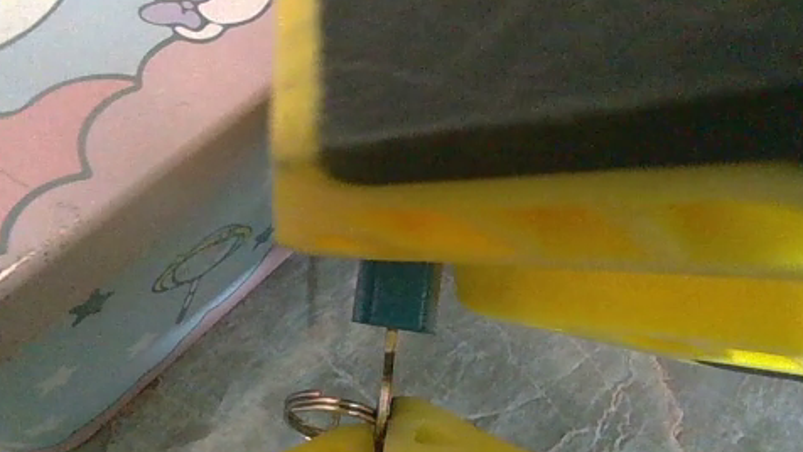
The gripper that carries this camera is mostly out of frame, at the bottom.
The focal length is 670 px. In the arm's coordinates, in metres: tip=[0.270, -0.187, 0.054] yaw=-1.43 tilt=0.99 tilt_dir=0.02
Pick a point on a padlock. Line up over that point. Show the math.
Padlock: at (397, 292)
Going straight down, the gripper lands at: (379, 441)
Error right in the picture ≈ -0.001 m
Error up in the picture ≈ 0.014 m
Picture right, in the arm's axes = (cos(yaw), sin(yaw)) = (cos(-1.43), sin(-1.43)) = (0.140, -0.990)
Picture up, in the arm's axes = (-sin(yaw), cos(yaw)) = (0.990, 0.140)
Move = error right * picture right + error up * picture up = -0.001 * (0.140, -0.990) + 0.014 * (0.990, 0.140) = (0.014, 0.003) m
New position = tip + move = (0.270, -0.187) + (0.014, 0.003) = (0.284, -0.184) m
Length of the move = sqrt(0.014^2 + 0.003^2) = 0.014 m
Lined up before moving (within 0.02 m)? 0.014 < 0.02, so yes
